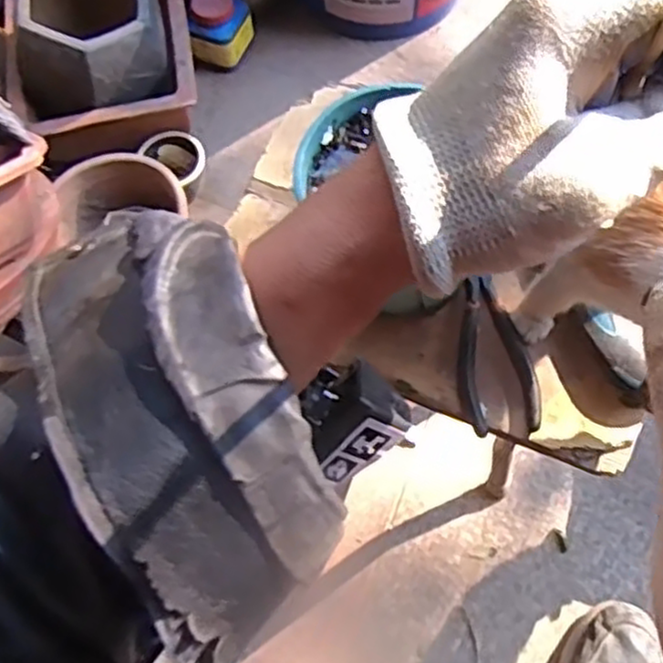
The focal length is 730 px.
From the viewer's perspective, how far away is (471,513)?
811 millimetres

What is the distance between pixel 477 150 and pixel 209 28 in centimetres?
86.1

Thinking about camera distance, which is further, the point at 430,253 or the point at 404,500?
the point at 404,500

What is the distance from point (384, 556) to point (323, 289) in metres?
0.628

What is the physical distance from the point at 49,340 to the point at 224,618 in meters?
0.108

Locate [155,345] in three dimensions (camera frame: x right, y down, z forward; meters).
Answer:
(-0.053, 0.003, 0.226)

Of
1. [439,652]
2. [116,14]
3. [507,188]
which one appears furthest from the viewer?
[116,14]

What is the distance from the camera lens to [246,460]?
22.1cm

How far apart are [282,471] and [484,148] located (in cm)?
11.2

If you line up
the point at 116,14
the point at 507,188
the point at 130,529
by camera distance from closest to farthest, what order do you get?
the point at 507,188, the point at 130,529, the point at 116,14

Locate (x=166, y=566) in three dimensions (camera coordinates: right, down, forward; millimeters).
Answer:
(-48, 67, 227)

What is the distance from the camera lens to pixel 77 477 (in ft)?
0.733

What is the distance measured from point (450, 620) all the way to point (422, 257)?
2.148ft

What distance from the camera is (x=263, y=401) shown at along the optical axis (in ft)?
0.729

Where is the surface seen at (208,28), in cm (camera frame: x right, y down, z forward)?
(-16.8, -41.5, 94.8)

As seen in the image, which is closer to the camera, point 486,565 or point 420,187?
point 420,187

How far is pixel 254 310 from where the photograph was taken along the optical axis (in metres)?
0.228

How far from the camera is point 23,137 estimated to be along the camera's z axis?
581 millimetres

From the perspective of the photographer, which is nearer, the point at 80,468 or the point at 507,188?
the point at 507,188

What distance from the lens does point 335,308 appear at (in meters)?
0.232

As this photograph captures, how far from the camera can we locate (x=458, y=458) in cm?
82.8

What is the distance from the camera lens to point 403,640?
30.63 inches

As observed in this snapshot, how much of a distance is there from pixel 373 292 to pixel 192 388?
62 millimetres
